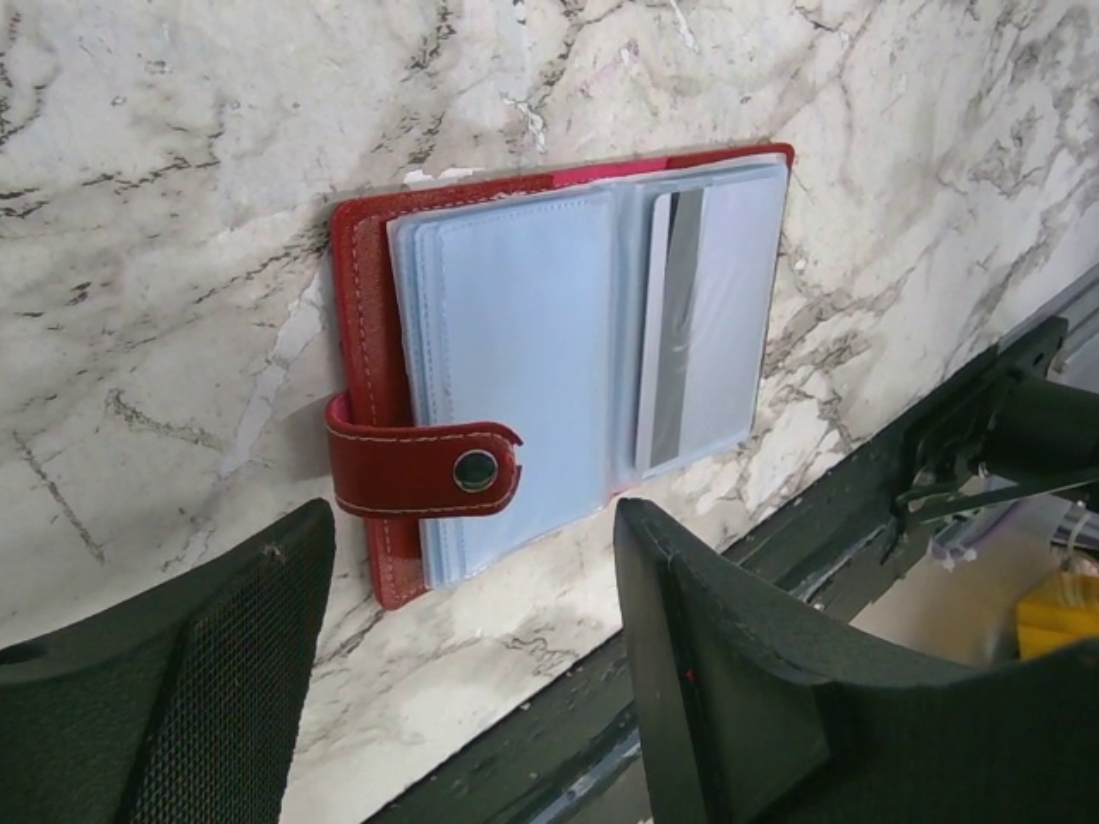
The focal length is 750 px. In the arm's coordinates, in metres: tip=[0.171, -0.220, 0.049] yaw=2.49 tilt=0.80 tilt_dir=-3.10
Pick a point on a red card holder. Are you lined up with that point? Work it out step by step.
Red card holder: pixel (394, 459)
Where the gripper would land, going straight down: (446, 495)
Gap right in the picture ≈ -0.006 m
Gap up in the picture ≈ 0.007 m
Picture right, in the arm's axes = (cos(yaw), sin(yaw)) = (cos(2.49), sin(2.49)) = (-0.795, 0.606)
Picture up, in the arm's axes = (-sin(yaw), cos(yaw)) = (-0.606, -0.795)
Move = gap right · picture right + gap up · picture up = -0.006 · (-0.795, 0.606) + 0.007 · (-0.606, -0.795) = (0.001, -0.009) m
New position = tip + move = (0.171, -0.220) + (0.001, -0.009) = (0.172, -0.229) m
Length of the move = √(0.001² + (-0.009)²) = 0.009 m
Lined up (within 0.02 m)? 0.009 < 0.02, so yes
